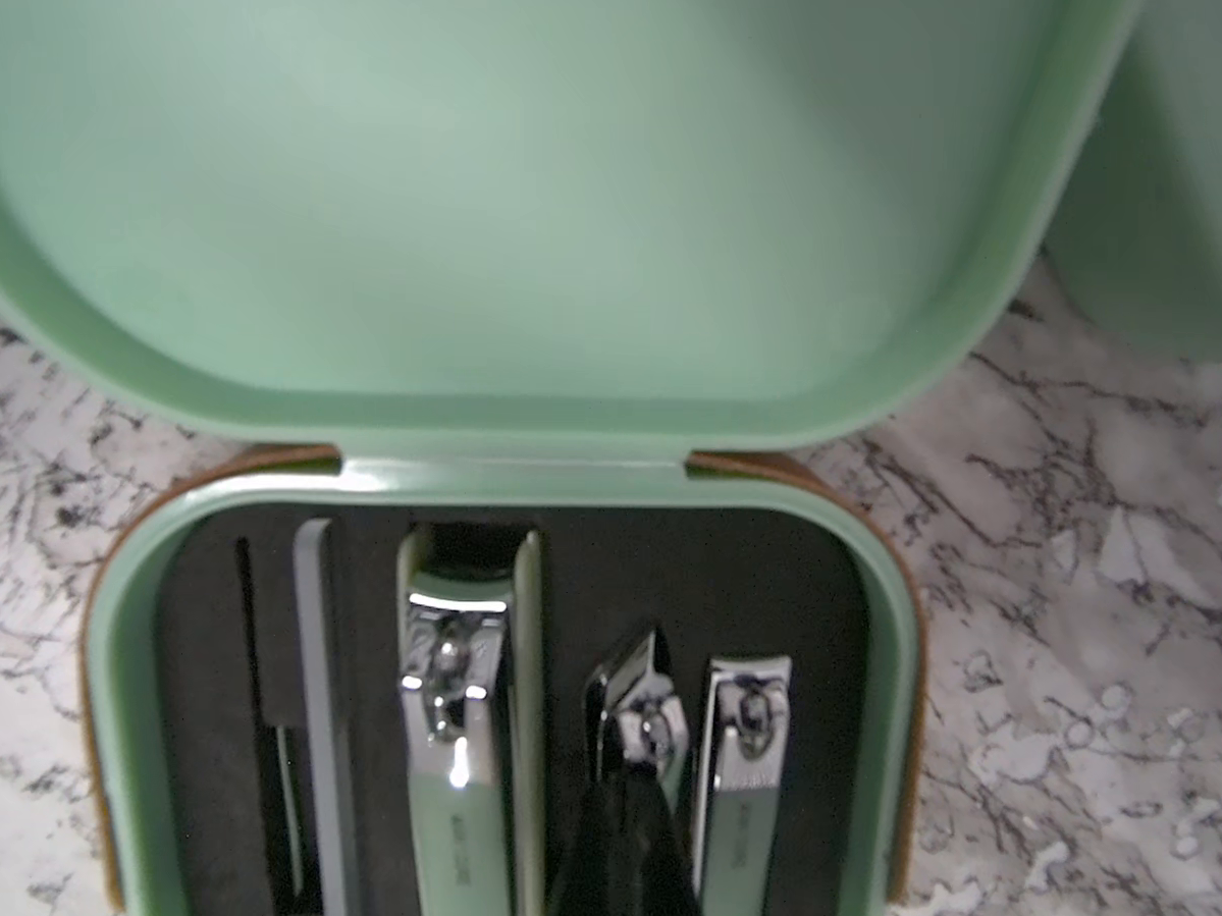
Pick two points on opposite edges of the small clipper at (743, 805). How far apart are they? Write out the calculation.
True size ≈ 1.3 cm
Opposite edges: (693, 799), (777, 809)
Size in the image = √((777 - 693)² + (809 - 799)²) = 85 px
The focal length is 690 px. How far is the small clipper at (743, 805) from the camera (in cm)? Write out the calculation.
Distance = focal length × true size / size in the image = 690 × 1.3 / 85 = 10.6 cm
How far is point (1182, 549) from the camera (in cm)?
11.4
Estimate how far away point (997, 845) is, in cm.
12.4
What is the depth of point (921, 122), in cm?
6.0
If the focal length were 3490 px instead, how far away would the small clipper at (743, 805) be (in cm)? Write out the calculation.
Distance = focal length × true size / size in the image = 3490 × 1.3 / 85 = 53.4 cm
